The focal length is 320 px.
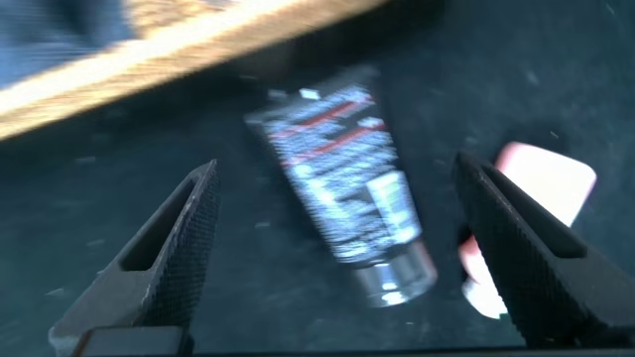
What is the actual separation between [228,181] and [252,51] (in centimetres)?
7.6

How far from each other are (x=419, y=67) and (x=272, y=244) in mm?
139

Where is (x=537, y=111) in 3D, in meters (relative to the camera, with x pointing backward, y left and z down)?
(-0.201, -0.143, -0.042)

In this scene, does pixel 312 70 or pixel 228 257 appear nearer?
pixel 312 70

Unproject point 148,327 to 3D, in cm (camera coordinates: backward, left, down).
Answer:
(-6.1, 3.1, 2.9)

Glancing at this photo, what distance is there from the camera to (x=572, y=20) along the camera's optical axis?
0.620ft

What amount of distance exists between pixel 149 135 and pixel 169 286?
12.8 cm

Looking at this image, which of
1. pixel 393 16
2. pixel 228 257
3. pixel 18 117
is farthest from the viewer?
pixel 228 257

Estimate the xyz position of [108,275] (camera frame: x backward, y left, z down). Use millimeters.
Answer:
(-74, 47, 23)

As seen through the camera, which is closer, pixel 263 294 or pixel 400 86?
pixel 400 86

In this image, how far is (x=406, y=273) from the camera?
172 mm

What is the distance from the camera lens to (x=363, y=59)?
183 mm

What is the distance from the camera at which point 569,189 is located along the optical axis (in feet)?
0.621

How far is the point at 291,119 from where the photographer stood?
0.605ft

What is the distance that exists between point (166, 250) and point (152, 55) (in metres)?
0.074

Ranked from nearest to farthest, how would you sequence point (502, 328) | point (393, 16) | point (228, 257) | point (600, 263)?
point (600, 263) → point (393, 16) → point (228, 257) → point (502, 328)

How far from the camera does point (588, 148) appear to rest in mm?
211

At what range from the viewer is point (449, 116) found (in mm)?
196

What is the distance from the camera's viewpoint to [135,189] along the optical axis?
188 mm

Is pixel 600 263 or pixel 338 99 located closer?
pixel 600 263

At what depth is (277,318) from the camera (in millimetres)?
218

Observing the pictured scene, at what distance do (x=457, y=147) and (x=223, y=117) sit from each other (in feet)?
0.474

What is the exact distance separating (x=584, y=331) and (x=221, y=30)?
131 mm
